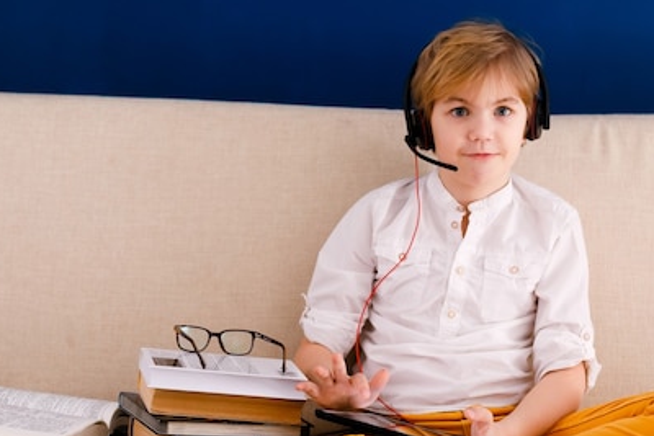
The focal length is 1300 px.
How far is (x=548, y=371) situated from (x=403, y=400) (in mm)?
240

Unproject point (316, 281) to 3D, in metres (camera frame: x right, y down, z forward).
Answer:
(-0.02, 0.11, 2.24)

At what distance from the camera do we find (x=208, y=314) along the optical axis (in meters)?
2.34

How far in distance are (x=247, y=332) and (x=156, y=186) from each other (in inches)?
18.6

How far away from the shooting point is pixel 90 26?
9.45 feet

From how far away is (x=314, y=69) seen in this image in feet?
9.27

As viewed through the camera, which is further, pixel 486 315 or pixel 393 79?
pixel 393 79

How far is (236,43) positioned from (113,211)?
0.61m

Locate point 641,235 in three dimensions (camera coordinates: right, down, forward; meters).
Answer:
(0.56, 0.03, 2.31)

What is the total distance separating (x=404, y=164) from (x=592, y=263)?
1.26 feet

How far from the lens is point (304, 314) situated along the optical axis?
2229mm

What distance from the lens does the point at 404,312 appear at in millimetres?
2168

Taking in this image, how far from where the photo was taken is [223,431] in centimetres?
192

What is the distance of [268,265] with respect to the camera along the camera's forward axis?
2346mm

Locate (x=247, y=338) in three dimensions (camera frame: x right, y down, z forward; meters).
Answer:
(-0.14, 0.21, 2.24)

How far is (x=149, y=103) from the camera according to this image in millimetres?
2473

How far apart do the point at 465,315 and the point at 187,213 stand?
577 mm

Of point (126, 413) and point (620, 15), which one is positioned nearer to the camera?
point (126, 413)

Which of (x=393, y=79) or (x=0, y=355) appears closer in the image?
(x=0, y=355)

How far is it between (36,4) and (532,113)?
1.27m

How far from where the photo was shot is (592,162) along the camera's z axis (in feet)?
7.73
